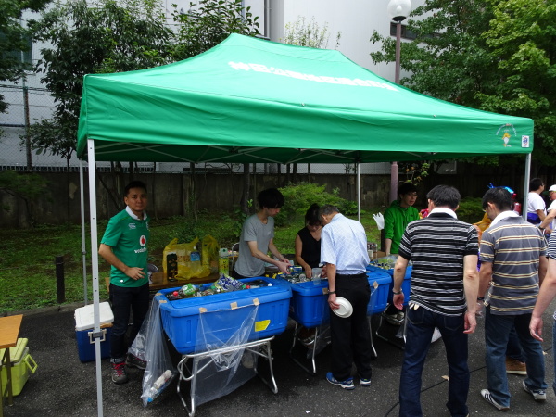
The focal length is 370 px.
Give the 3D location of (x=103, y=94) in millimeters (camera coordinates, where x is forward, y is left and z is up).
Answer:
(2410, 1144, 744)

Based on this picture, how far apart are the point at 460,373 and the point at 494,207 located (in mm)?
1353

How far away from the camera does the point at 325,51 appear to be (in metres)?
4.89

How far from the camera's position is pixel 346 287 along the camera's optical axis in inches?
122

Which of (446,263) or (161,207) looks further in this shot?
(161,207)

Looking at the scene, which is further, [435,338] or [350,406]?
[435,338]

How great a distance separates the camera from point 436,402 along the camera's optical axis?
3098 mm

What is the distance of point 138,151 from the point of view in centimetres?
469

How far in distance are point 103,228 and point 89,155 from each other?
28.8 ft

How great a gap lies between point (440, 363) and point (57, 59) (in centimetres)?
856

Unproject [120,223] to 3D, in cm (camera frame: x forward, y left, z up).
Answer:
(327, 139, -14)

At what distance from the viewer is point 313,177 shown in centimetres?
1431

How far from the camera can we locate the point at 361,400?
10.2 ft

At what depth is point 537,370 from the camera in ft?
10.1

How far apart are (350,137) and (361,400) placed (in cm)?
223

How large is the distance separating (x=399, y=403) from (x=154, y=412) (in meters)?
1.95

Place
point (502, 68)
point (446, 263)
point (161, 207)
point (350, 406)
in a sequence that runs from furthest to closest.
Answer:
point (161, 207), point (502, 68), point (350, 406), point (446, 263)

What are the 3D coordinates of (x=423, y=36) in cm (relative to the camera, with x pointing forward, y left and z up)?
(1323, -521, 618)

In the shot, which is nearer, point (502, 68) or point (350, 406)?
point (350, 406)

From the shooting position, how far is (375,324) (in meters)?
4.70

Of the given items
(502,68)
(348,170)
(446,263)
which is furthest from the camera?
(348,170)

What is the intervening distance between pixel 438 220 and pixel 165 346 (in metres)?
2.38

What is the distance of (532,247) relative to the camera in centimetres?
282
